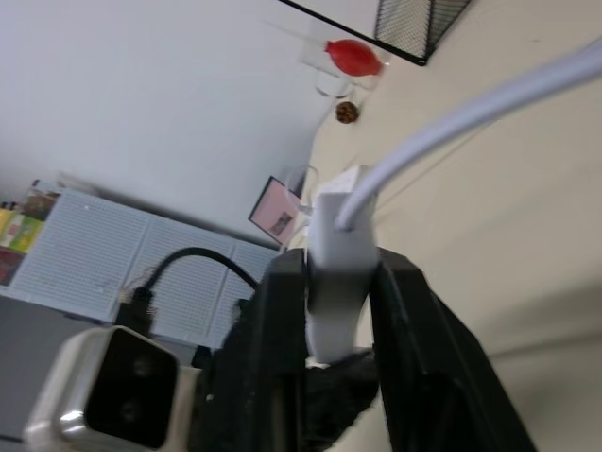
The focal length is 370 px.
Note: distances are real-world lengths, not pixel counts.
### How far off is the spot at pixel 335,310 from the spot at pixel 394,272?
2.5 cm.

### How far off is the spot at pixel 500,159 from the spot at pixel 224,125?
76.6 cm.

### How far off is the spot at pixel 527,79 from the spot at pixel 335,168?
57.6 cm.

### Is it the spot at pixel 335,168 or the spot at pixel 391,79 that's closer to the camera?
The spot at pixel 391,79.

